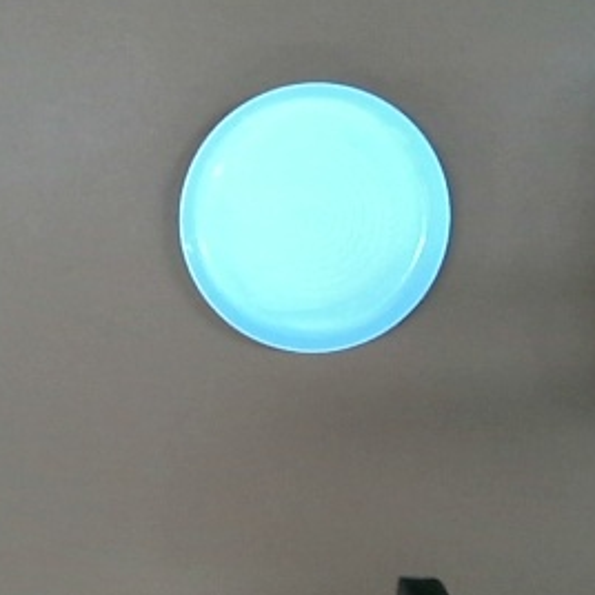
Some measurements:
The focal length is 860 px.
the light blue plate physical width: 18.7 centimeters
depth at the light blue plate: 60.6 centimeters
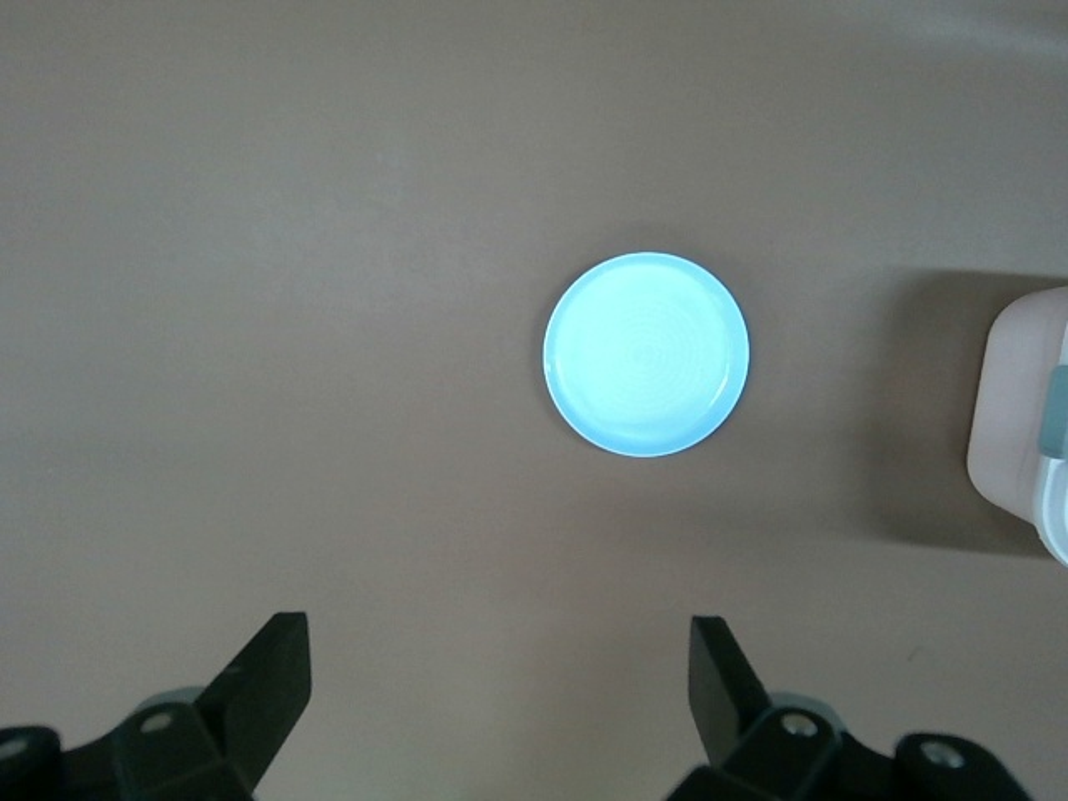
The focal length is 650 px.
depth at the light blue plate: 59.9 centimeters
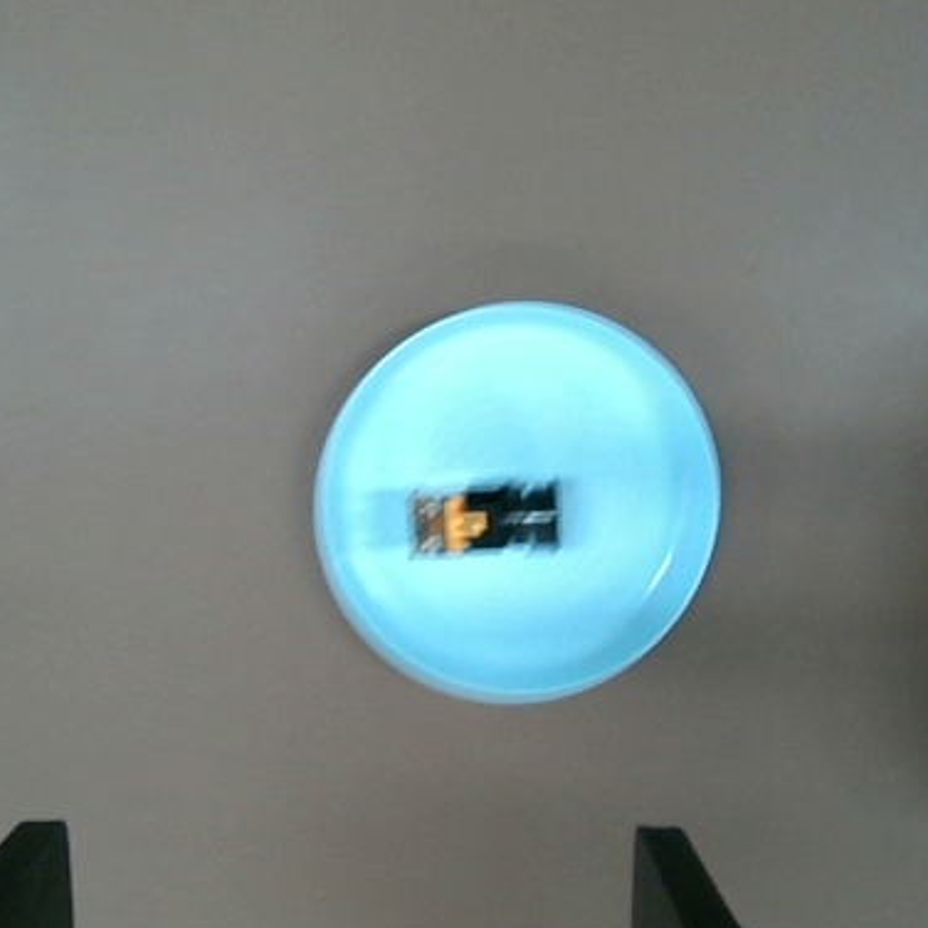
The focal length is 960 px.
depth at the light blue plate: 44.7 centimeters
